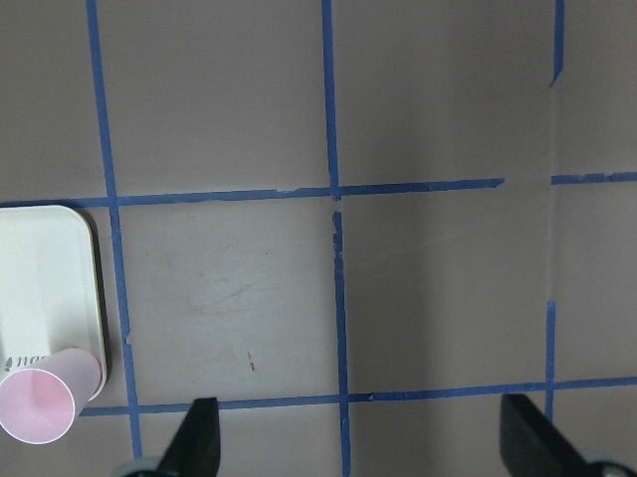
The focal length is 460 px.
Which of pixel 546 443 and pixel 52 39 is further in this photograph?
pixel 52 39

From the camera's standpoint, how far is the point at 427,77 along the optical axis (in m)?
0.49

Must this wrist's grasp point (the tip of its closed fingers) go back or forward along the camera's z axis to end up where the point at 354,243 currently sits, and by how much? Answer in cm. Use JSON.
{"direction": "forward", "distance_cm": 35.2}

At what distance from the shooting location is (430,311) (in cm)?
52.6

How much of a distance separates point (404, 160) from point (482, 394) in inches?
11.33

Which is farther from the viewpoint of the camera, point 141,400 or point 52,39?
point 141,400

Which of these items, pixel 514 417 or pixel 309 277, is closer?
pixel 514 417

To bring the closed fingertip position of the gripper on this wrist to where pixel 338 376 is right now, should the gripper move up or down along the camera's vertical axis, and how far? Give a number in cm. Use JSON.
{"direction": "down", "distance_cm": 10.0}

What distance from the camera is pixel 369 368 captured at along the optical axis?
53.3cm

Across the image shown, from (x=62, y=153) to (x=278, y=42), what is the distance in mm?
258

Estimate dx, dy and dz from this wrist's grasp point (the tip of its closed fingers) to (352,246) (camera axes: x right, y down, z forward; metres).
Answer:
(0.023, -0.050, 0.353)

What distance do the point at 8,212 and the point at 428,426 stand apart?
1.734 feet

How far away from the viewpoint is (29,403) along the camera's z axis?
18.27 inches

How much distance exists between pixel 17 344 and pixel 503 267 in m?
0.55

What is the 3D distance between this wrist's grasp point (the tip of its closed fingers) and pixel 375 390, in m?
0.40

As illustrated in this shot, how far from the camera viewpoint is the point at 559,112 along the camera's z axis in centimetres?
49.8

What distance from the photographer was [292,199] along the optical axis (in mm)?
504

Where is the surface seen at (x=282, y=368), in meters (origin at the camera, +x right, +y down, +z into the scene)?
(-0.045, 0.147, 0.530)

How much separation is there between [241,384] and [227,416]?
4.3 centimetres

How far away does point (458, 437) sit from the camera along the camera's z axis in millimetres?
548

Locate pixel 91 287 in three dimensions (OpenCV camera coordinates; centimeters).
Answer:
(-25.3, 5.2, 50.7)

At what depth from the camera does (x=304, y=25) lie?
1.571 ft

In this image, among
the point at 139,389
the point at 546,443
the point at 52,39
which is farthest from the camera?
the point at 139,389

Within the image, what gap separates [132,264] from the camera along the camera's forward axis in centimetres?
50.9

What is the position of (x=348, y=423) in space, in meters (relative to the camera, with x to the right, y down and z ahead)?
(0.032, 0.216, 0.541)

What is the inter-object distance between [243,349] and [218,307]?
56 mm

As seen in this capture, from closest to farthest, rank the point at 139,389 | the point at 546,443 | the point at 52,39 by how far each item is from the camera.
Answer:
the point at 546,443 < the point at 52,39 < the point at 139,389
